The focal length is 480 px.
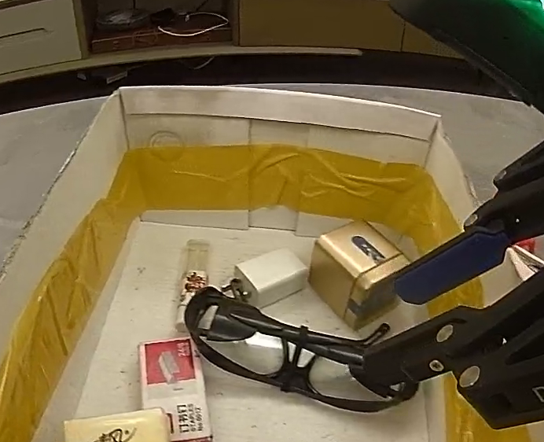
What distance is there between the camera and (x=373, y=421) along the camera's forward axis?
0.268 m

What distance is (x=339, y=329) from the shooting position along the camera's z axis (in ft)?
1.047

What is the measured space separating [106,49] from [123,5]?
0.258 metres

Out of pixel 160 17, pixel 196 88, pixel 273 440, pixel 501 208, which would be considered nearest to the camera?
pixel 501 208

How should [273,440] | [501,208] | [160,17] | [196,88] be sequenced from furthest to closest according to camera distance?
[160,17]
[196,88]
[273,440]
[501,208]

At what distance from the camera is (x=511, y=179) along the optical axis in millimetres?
199

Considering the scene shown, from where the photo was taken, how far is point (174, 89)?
1.032 feet

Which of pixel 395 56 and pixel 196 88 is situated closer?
pixel 196 88

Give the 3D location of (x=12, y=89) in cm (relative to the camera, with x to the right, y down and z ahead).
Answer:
(-94.4, -54.8, 159.9)

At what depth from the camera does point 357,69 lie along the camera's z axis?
1.744 meters

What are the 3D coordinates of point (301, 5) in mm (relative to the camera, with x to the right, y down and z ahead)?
(113, -709, 1466)

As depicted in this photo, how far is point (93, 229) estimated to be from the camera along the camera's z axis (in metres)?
0.281

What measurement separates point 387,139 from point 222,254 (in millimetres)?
149

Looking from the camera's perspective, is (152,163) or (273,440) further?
(152,163)

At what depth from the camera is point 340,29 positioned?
1545mm

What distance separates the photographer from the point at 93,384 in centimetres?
27.2

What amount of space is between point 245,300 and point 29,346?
0.157 meters

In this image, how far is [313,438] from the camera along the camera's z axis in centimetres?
25.7

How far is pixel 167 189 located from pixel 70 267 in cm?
13.3

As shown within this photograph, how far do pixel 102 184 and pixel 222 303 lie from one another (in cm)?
10.9

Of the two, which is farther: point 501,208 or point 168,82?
point 168,82

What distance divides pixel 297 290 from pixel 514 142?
41.8 centimetres

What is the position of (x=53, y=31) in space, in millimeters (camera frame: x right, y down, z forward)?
(-661, -648, 1364)
